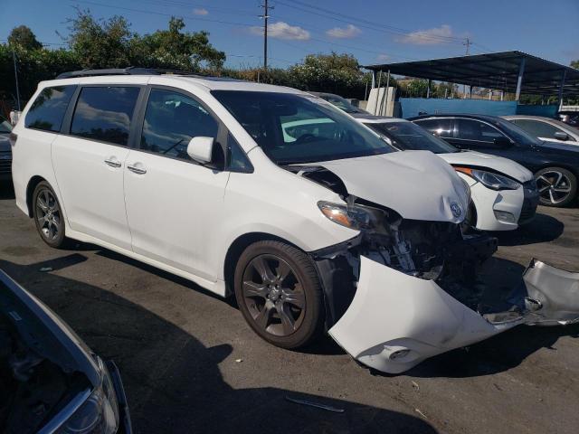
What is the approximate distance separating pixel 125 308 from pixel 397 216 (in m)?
2.31

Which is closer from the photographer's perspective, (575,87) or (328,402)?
(328,402)

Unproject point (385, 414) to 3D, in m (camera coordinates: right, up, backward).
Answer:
(0.54, -1.11, -2.59)

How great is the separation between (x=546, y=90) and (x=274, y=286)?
35999mm

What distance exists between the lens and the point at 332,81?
29.9 meters

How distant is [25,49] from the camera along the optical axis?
17016 millimetres

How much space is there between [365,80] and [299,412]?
3184cm

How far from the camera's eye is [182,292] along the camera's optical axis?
4109 millimetres

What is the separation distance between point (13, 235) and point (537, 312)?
5.67 m

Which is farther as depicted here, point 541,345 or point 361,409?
point 541,345

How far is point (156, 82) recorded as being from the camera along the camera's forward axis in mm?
3914

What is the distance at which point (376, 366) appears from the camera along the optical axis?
2754 millimetres

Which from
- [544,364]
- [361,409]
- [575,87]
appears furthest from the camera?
[575,87]

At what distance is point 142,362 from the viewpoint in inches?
119

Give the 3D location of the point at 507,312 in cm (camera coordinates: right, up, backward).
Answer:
(148, -65, -314)

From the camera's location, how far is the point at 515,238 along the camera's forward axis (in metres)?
6.36

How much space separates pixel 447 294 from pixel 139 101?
2.93 m

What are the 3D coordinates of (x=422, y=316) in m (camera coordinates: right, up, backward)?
(0.74, -0.56, -2.56)

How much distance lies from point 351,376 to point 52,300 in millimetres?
2579

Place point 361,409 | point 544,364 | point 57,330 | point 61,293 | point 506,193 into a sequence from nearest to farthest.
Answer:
point 57,330, point 361,409, point 544,364, point 61,293, point 506,193

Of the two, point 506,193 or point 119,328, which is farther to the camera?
point 506,193

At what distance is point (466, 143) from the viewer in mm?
8227

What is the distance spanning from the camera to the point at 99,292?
4.06 metres
